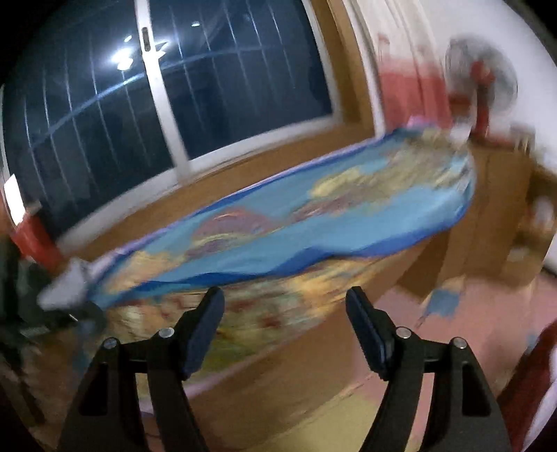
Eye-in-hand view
Depth of the surface at (167, 380) from the viewer?
(a) 3 cm
(b) 5 cm
(b) 5 cm

Along the viewing direction, how far away is the surface at (192, 74)?
(a) 23 cm
(b) 5 cm
(c) 50 cm
(d) 10 cm
(c) 50 cm

So how far is the surface at (239, 95) from the surface at (346, 56)?
(a) 48 cm
(b) 91 cm
(a) 48 cm

What distance separates the surface at (239, 95) from the camera?
(a) 29 cm
(b) 60 cm
(b) 60 cm

In terms of distance from the camera, by what margin does the surface at (269, 90) exceed the surface at (195, 357)?
(a) 57 cm
(b) 17 cm
(c) 32 cm
(a) 57 cm

distance from camera to the surface at (346, 56)?
(a) 36 cm
(b) 61 cm
(b) 61 cm

distance camera the surface at (313, 159)
(a) 144 cm
(b) 299 cm
(c) 33 cm
(d) 69 cm
(d) 69 cm

Based on this photo, what's the distance between the surface at (195, 357) and the surface at (313, 159)?
(a) 15 cm
(b) 33 cm
(c) 71 cm
(d) 152 cm
(c) 71 cm

